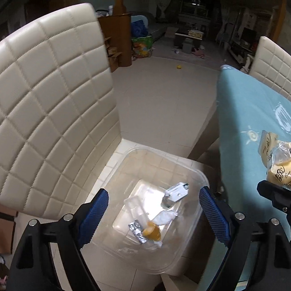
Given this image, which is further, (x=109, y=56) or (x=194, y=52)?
(x=194, y=52)

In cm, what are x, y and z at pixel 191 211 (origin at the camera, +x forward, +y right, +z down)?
(29.7, 11.3, 16.3)

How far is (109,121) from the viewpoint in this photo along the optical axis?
0.401m

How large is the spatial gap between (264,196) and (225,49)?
4.744m

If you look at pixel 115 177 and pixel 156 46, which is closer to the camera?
pixel 115 177

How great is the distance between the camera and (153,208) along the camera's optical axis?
15.59 inches

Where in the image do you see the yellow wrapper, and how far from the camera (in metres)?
(152, 233), 0.316 metres

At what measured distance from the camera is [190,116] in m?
1.266

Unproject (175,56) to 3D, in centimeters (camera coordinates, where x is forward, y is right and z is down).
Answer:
(217.3, 54.1, -170.8)

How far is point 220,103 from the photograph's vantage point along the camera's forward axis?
1.135 ft

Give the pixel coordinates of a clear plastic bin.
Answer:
(196, 176)

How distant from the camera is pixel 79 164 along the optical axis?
1.112 ft

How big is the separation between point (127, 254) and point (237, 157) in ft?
1.263

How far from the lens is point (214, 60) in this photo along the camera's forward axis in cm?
229.4

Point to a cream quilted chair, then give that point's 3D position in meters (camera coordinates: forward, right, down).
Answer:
(41, 107), at (0.186, -0.185, -0.069)

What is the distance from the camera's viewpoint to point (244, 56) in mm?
1956

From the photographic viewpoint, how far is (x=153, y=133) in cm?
115.4

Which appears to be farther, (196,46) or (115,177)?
(196,46)

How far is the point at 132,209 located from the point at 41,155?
30.6 cm

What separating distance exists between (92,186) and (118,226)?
16.6 cm
